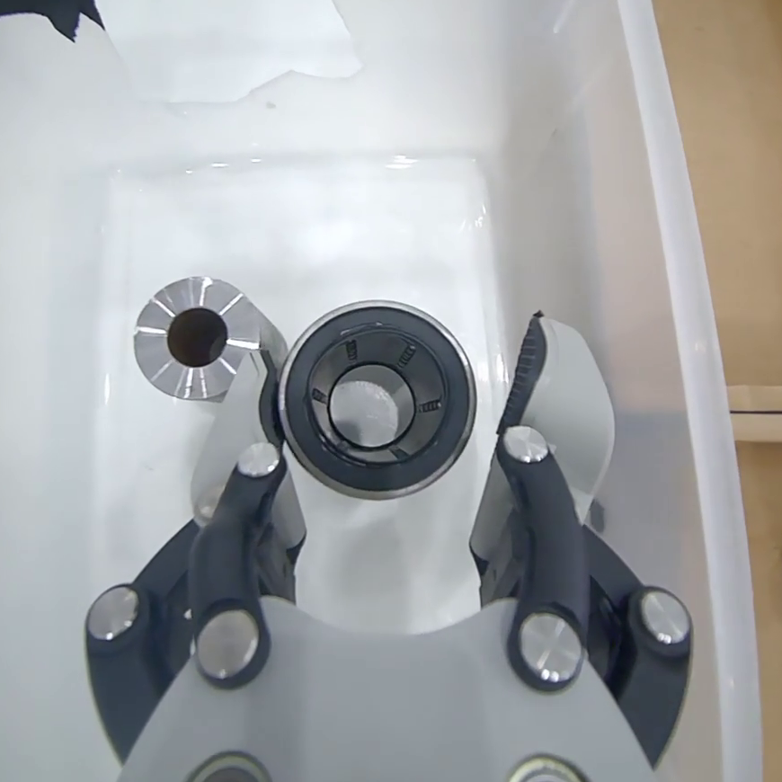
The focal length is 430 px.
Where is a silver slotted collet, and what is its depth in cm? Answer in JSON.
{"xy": [195, 341], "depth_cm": 13.3}
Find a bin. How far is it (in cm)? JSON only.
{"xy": [662, 187], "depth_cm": 9.6}
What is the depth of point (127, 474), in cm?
16.7
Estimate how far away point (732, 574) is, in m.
0.083
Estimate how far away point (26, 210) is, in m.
0.148
